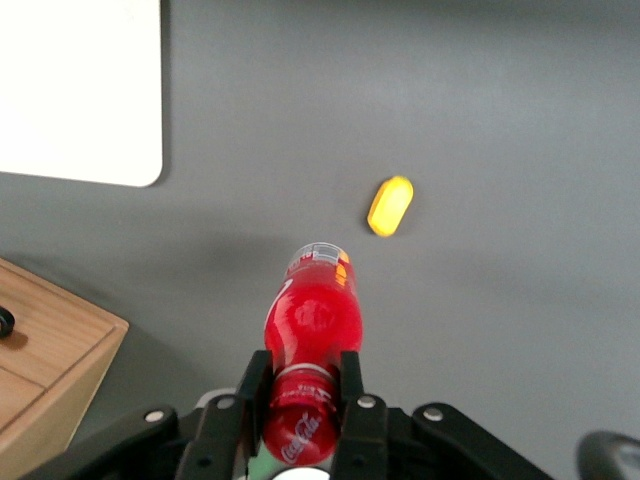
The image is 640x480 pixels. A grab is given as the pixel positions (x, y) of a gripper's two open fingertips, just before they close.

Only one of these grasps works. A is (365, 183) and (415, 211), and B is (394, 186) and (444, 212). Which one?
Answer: A

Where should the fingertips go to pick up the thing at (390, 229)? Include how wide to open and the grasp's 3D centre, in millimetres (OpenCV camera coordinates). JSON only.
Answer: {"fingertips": [[375, 177], [399, 231]], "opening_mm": 84, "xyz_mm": [86, -49, 526]}

